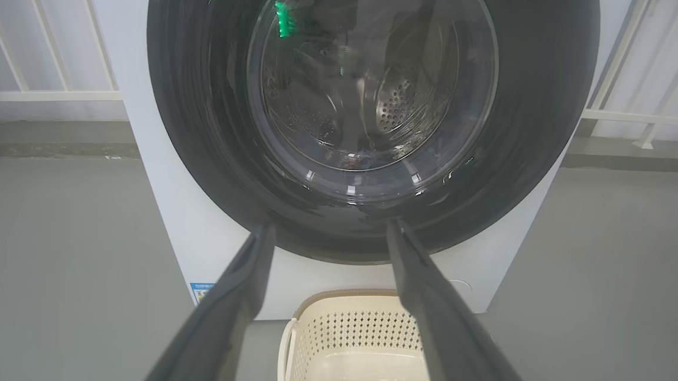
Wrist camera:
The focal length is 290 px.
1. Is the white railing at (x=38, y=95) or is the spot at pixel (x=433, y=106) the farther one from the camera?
white railing at (x=38, y=95)
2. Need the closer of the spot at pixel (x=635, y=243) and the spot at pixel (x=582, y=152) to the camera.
spot at pixel (x=635, y=243)
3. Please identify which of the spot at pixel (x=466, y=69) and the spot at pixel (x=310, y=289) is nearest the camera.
spot at pixel (x=466, y=69)
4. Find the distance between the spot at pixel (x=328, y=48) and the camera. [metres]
0.362
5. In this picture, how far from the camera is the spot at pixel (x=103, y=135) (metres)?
1.053
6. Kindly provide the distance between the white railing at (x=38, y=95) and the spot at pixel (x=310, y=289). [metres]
1.225
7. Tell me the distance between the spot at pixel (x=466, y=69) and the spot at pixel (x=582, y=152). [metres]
1.326
